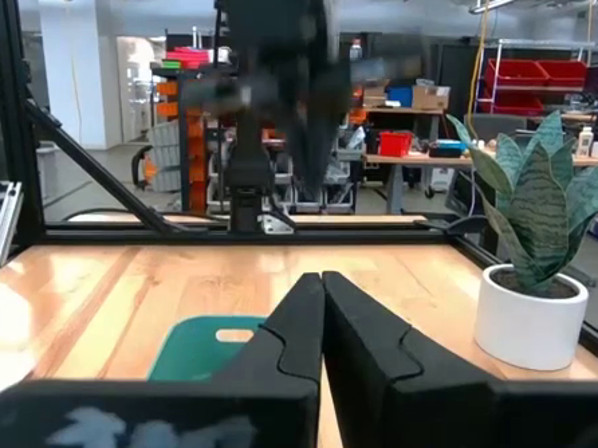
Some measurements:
Would the gripper have to move left or right to meet the potted plant at column 550, row 200?
A: right
B: left
Answer: A
What is the forward (approach-axis) distance from the jaw tips to the potted plant at column 550, row 200?
A: 5.0 cm
B: 25.3 cm
C: 8.6 cm
D: 14.8 cm
Answer: B
